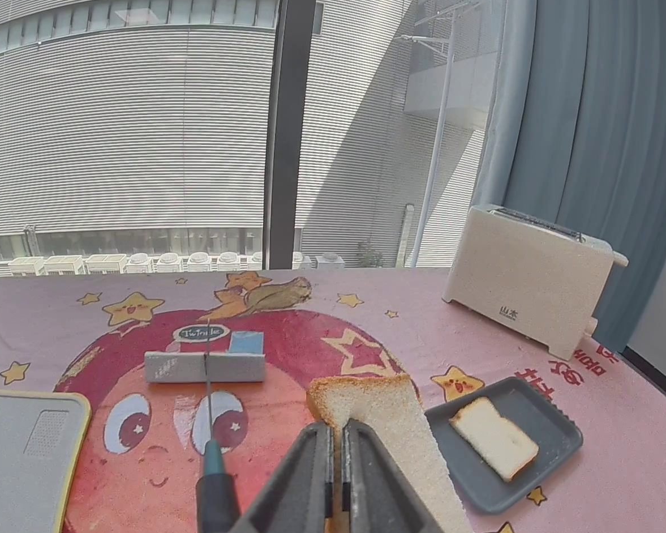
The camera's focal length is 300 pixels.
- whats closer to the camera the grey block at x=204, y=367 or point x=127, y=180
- The grey block at x=204, y=367.
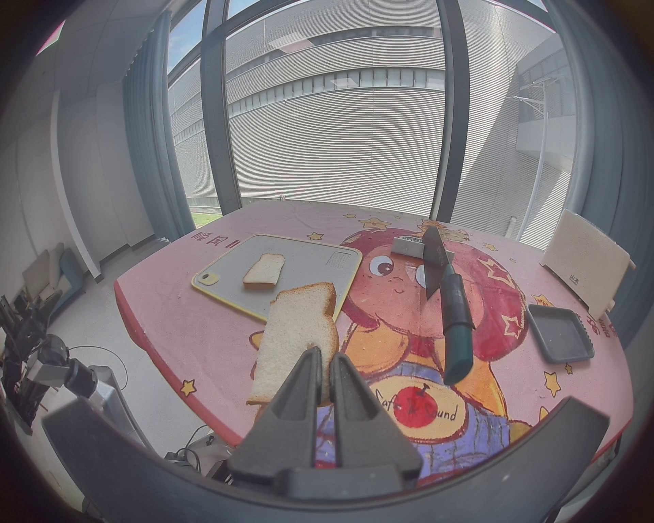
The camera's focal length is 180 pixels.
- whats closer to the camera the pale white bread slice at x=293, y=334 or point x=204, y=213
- The pale white bread slice at x=293, y=334.
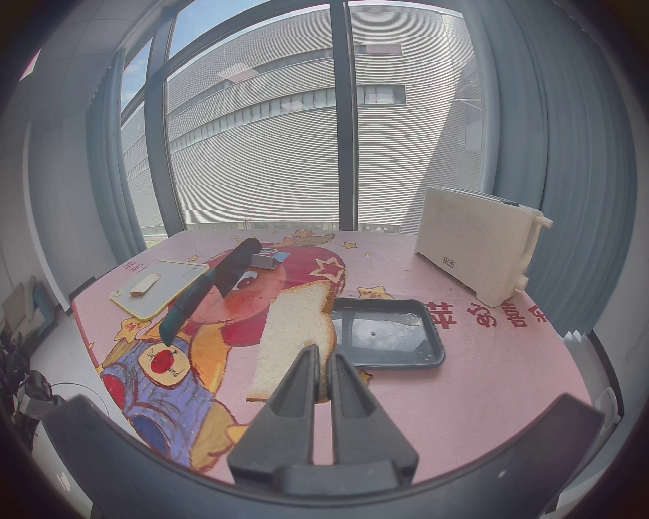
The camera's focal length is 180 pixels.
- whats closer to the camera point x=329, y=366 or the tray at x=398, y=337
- Point x=329, y=366.
